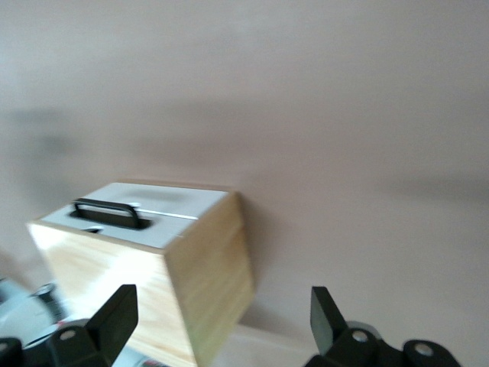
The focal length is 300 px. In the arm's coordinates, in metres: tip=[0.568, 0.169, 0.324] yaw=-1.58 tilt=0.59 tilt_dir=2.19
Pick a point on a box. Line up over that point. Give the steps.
Box: at (192, 290)
Where the gripper would land: (344, 138)
Offset right in the picture ≈ -0.167 m
Offset up in the picture ≈ -0.221 m
Picture right, in the arm's axes = (cos(yaw), sin(yaw)) = (cos(-1.58), sin(-1.58)) = (-0.009, -1.000)
Picture up, in the arm's axes = (-sin(yaw), cos(yaw)) = (1.000, -0.009)
Move = offset right × picture right + offset up × picture up = -0.167 × (-0.009, -1.000) + (-0.221) × (1.000, -0.009) = (-0.219, 0.169) m
Target = tip + move = (0.568, 0.169) + (-0.219, 0.169) = (0.349, 0.338) m
Length of the move = √((-0.219)² + 0.169²) = 0.277 m
Already lined up (within 0.02 m)? 0.277 ≥ 0.02, so no
